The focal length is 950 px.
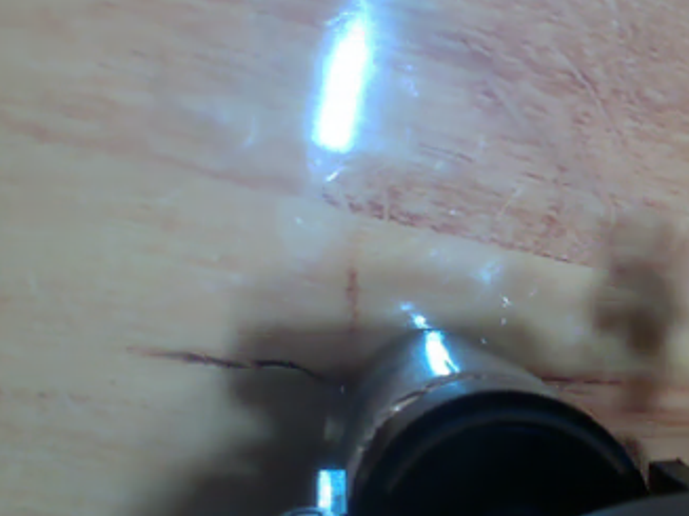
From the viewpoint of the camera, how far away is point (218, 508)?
0.310m

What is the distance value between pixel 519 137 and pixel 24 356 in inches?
6.82

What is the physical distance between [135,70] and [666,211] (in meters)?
0.175

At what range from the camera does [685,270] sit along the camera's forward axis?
0.308 meters

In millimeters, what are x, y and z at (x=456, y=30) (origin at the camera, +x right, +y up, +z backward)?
(35, 72, -303)

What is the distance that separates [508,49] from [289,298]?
0.346ft

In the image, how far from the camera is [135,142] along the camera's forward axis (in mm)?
302

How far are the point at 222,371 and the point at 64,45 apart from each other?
0.376ft

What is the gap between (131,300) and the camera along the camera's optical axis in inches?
12.00

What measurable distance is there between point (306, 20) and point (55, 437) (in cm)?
15.6

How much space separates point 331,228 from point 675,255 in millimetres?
111

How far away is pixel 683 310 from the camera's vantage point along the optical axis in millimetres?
309

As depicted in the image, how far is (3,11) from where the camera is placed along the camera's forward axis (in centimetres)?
29.9

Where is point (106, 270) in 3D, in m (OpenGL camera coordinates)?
(-0.076, -0.004, -0.304)

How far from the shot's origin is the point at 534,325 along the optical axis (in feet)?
1.012

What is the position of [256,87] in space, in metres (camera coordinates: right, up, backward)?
(-0.028, 0.054, -0.302)

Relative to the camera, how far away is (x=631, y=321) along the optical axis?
309mm

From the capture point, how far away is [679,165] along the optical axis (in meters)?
0.306
